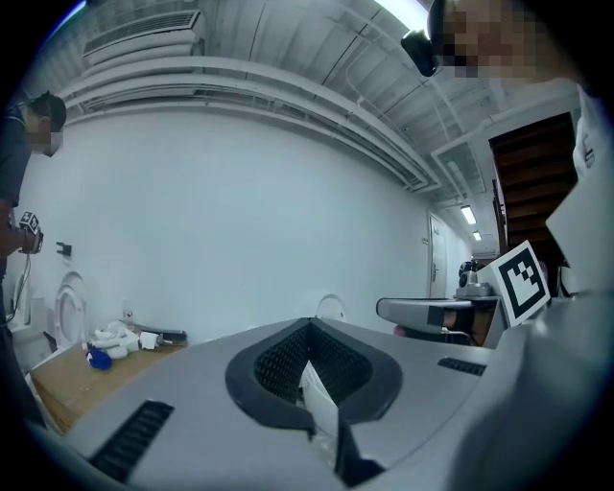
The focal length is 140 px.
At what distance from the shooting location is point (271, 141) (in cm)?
112.7

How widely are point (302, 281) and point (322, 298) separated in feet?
0.775

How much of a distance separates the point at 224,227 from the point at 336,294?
1.036 meters

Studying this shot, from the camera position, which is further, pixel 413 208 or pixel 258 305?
pixel 413 208

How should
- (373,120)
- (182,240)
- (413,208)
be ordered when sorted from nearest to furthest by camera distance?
(182,240)
(373,120)
(413,208)

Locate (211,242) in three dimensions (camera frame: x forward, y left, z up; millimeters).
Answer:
(887, 651, 27)

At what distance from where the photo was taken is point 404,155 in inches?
52.00

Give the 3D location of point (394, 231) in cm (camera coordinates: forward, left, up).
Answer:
(163.9, -109.1, 18.1)

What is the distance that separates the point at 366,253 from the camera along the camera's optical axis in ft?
4.611

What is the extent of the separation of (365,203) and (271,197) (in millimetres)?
984

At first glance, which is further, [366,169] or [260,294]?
[366,169]

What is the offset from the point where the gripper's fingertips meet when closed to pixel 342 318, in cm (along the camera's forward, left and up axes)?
(103.1, -29.9, -56.8)

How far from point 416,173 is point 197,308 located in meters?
2.690

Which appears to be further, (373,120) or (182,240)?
(373,120)

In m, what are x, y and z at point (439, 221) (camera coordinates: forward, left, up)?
(2.348, -2.732, 0.517)

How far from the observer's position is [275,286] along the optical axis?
1.029 meters

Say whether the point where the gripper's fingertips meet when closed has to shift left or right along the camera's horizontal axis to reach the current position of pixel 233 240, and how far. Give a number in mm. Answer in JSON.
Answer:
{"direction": "left", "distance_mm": 519}

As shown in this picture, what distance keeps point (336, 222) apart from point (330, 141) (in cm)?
95.3

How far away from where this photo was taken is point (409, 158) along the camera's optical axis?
134.4 centimetres

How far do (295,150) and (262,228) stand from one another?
81.8cm

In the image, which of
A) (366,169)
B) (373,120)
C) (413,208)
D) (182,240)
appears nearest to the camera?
(182,240)

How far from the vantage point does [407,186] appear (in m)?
1.819

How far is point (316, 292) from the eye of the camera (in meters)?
1.148

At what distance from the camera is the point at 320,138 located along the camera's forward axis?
134.5 cm

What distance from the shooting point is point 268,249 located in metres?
1.036

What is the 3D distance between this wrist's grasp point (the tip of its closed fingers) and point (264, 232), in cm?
99.4

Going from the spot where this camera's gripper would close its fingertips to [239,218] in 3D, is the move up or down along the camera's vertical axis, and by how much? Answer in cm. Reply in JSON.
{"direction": "up", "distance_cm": 25.5}
